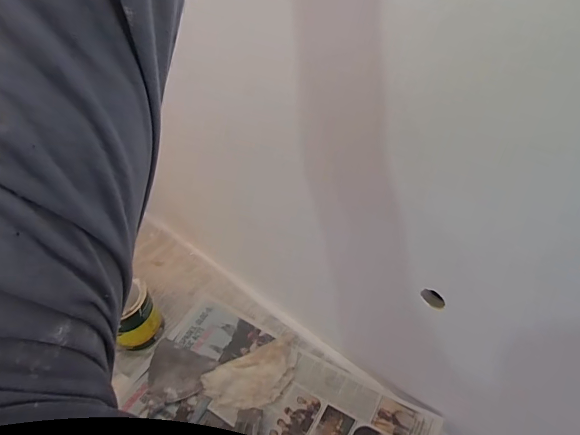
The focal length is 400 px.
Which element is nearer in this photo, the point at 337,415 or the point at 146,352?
the point at 337,415

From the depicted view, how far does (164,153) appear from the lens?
101.8 centimetres

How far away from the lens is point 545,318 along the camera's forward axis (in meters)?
0.417

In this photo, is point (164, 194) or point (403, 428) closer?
point (403, 428)

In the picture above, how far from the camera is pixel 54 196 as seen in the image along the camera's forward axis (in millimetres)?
164

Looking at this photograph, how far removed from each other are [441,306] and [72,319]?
0.449m

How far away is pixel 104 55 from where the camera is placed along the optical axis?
0.607ft

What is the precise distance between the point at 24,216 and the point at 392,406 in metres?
0.725

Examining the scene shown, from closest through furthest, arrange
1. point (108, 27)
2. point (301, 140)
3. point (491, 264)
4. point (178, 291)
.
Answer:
point (108, 27) → point (491, 264) → point (301, 140) → point (178, 291)

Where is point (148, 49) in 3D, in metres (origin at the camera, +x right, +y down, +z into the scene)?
(-0.068, -0.081, 0.193)

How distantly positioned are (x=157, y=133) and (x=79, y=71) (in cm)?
4.6

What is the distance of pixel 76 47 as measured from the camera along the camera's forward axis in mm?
179

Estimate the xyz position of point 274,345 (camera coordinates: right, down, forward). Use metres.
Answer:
(-0.032, 0.263, 0.826)

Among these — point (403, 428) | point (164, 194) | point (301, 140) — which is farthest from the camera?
point (164, 194)

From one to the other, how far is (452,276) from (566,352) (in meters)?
0.132

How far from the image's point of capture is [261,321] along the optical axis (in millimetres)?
878

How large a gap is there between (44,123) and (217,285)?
2.633ft

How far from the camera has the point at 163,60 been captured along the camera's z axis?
211 mm

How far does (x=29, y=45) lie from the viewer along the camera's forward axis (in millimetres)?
168

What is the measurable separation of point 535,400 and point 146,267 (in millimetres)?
842

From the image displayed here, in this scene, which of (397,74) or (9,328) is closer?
(9,328)

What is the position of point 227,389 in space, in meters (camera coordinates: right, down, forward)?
(-0.120, 0.330, 0.770)

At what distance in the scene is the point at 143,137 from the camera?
0.660 feet
